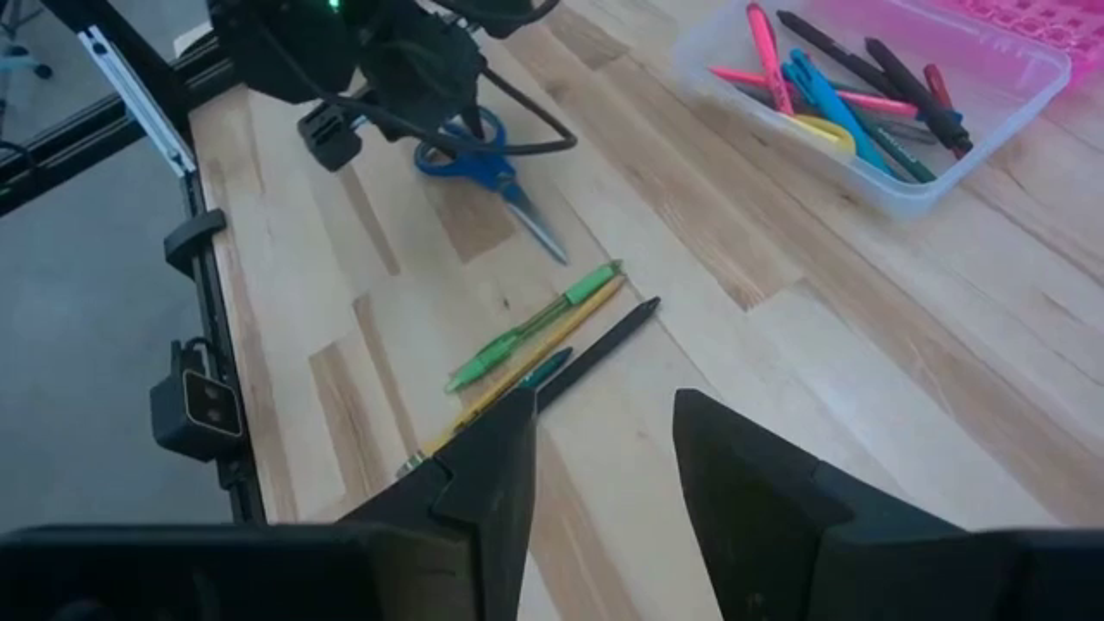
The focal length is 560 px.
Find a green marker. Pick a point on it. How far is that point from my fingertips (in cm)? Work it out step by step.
Where the fingertips would meet: pixel (608, 410), depth ≈ 10.9 cm
Green marker: pixel (501, 347), depth ≈ 36.3 cm
Ahead = object depth - fingertip depth = 36.3 - 10.9 = 25.4 cm
Right of the fingertips ≈ -4.4 cm
Down from the fingertips ≈ 0.2 cm
Distance = √(ahead² + right² + down²) = √(25.4² + (-4.4)² + 0.2²) = 25.8 cm
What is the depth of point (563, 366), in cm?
35.3
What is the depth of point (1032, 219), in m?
0.32
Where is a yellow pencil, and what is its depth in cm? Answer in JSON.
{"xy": [599, 299], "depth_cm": 36.6}
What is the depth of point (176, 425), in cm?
33.8
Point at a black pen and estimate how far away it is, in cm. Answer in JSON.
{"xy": [825, 43], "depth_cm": 41.5}
